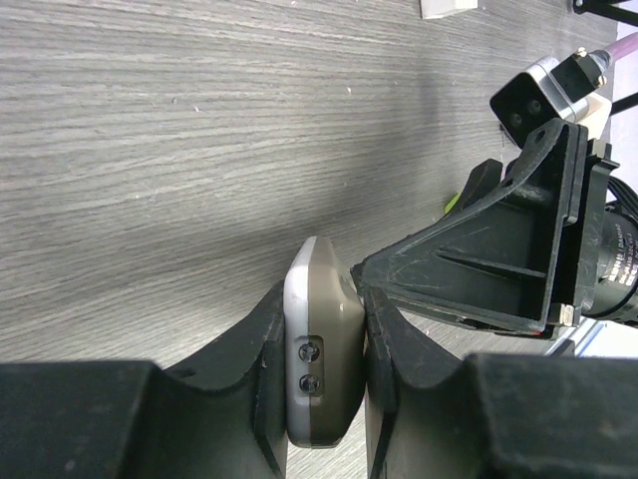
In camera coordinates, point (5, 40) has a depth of 5.4 in.
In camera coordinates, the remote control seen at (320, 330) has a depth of 4.2 in.
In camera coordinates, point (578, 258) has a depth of 7.3 in.
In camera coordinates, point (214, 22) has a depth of 7.3 in.
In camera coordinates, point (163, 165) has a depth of 6.9 in.
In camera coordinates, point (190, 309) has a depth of 7.5 in.
